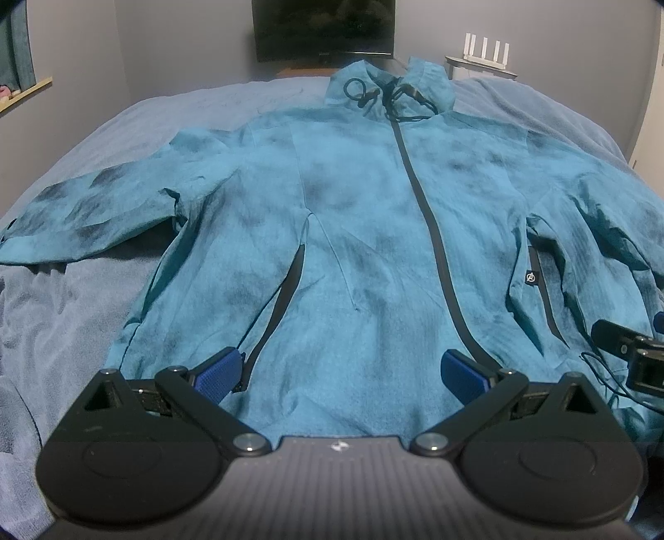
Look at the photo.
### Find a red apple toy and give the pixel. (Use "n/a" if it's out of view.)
n/a

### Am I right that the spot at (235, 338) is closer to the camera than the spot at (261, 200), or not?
yes

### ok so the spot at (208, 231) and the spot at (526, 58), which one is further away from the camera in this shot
the spot at (526, 58)

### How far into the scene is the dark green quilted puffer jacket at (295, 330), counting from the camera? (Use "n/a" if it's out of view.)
n/a

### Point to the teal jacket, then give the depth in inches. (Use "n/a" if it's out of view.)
(357, 216), 14.6 inches

